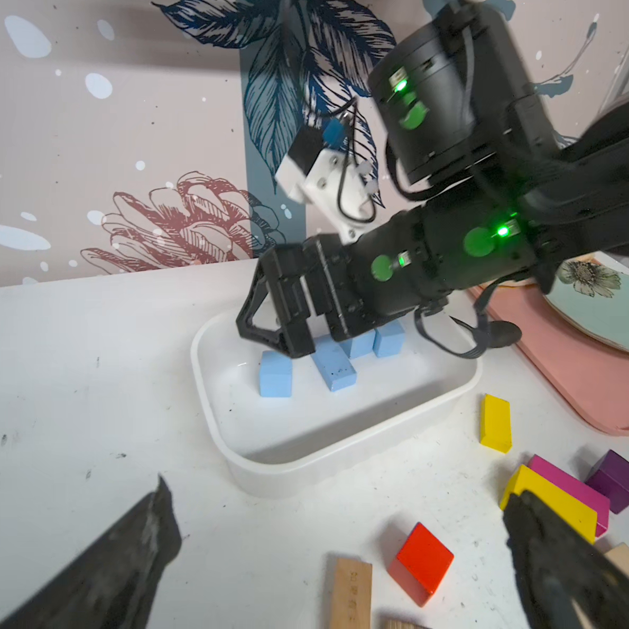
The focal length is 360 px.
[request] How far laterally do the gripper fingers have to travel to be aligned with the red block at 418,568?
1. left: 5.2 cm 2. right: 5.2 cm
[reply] 2
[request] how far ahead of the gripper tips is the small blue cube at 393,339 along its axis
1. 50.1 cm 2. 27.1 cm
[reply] 2
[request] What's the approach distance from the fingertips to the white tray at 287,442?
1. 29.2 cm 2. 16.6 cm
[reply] 2
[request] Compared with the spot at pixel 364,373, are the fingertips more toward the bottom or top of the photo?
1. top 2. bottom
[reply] 2
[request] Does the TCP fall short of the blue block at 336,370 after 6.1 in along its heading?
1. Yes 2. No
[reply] 1
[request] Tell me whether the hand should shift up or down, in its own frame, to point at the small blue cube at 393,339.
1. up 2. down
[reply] 2
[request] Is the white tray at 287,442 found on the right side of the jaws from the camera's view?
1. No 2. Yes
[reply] 1
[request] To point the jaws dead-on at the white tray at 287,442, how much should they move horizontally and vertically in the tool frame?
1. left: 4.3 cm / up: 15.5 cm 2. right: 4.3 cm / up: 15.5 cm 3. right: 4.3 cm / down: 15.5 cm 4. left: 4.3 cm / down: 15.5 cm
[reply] 4
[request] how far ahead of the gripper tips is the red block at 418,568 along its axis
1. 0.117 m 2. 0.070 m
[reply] 2
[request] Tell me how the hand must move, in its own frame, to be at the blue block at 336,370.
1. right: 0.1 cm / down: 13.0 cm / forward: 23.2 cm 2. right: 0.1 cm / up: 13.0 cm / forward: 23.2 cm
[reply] 1
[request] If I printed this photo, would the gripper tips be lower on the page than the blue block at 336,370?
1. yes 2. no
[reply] 1
